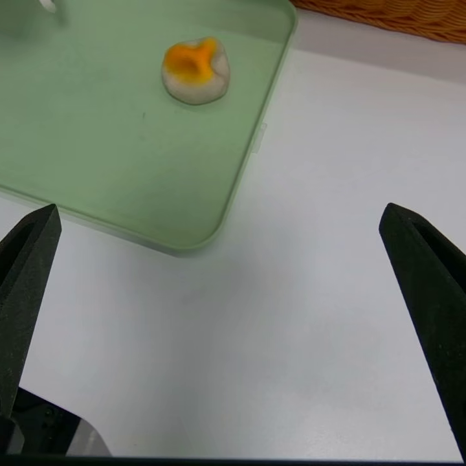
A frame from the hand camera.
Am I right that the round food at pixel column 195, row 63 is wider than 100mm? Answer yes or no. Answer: no
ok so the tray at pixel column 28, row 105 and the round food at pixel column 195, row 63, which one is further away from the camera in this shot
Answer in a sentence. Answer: For the tray at pixel column 28, row 105 versus the round food at pixel column 195, row 63, the deeper object is the tray.
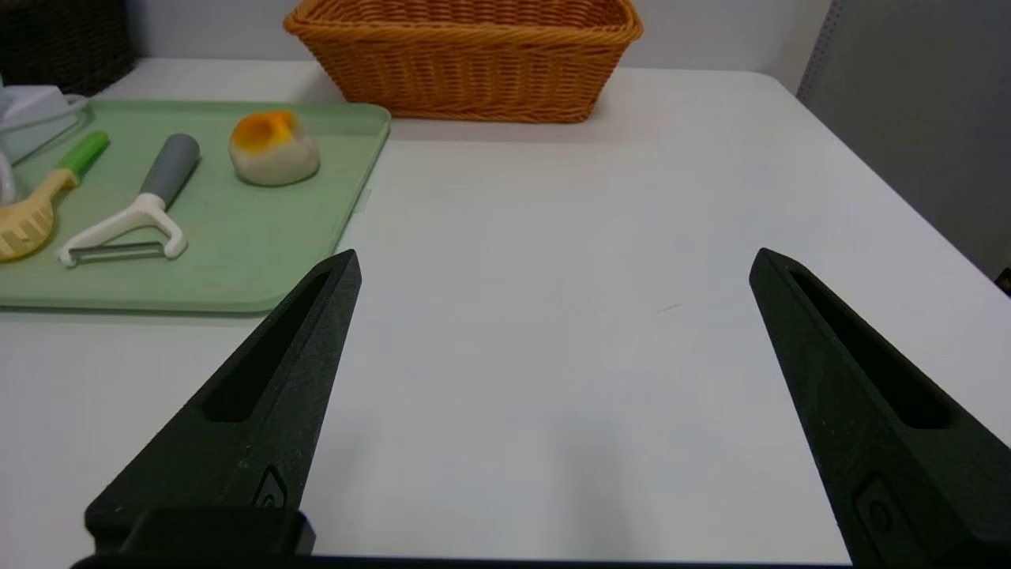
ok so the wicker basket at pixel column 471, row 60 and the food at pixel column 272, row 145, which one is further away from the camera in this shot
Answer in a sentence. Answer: For the wicker basket at pixel column 471, row 60 versus the food at pixel column 272, row 145, the deeper object is the wicker basket.
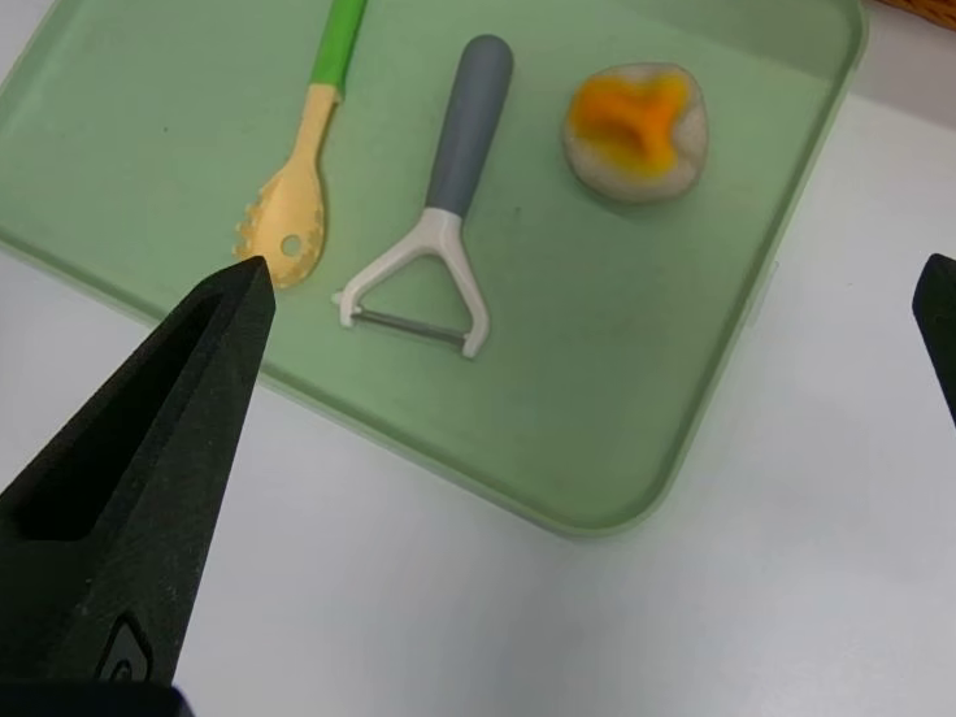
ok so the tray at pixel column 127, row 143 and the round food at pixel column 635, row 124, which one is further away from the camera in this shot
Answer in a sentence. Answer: For the tray at pixel column 127, row 143 versus the round food at pixel column 635, row 124, the deeper object is the tray.
